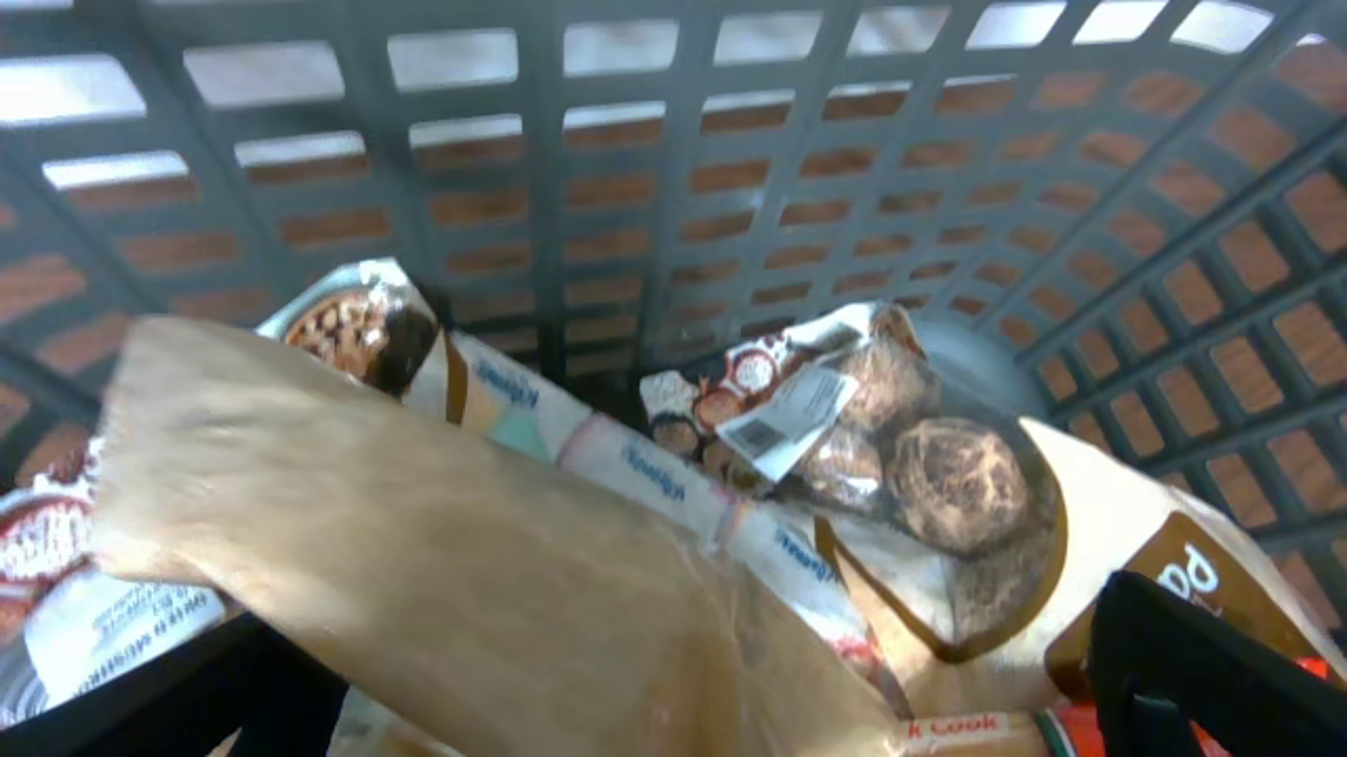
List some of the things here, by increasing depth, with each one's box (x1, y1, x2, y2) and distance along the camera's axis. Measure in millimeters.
- food packet: [0, 437, 225, 730], 131 mm
- mushroom food package: [257, 259, 446, 416], 185 mm
- mushroom food package: [640, 303, 1347, 717], 223 mm
- gray plastic basket: [0, 0, 1347, 627], 254 mm
- food packet: [640, 305, 941, 513], 264 mm

